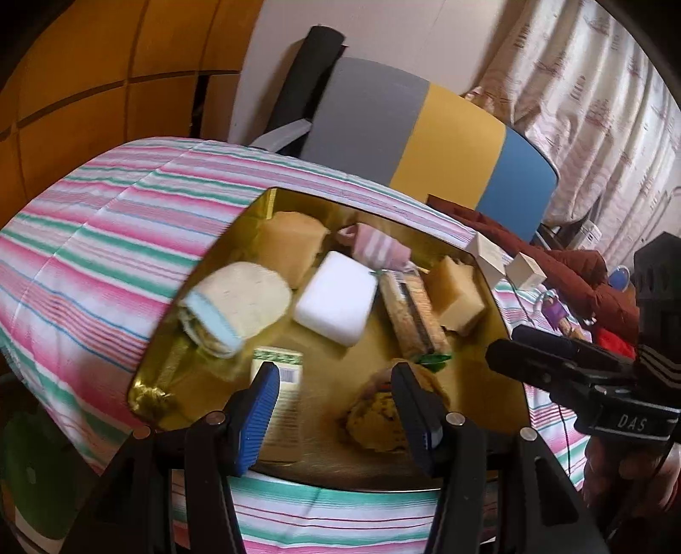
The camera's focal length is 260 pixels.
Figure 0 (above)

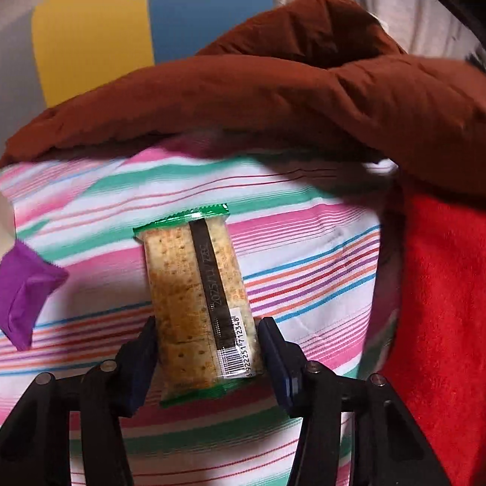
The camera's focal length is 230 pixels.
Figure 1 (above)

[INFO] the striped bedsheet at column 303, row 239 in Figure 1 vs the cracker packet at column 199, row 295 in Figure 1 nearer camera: the cracker packet
